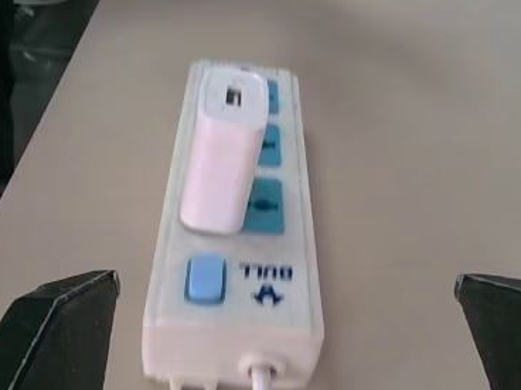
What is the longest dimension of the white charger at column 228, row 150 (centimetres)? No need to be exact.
It comes to about 6 centimetres.
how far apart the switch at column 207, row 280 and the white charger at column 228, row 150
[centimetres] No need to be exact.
Straight line: 4 centimetres.
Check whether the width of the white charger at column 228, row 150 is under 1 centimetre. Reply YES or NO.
NO.
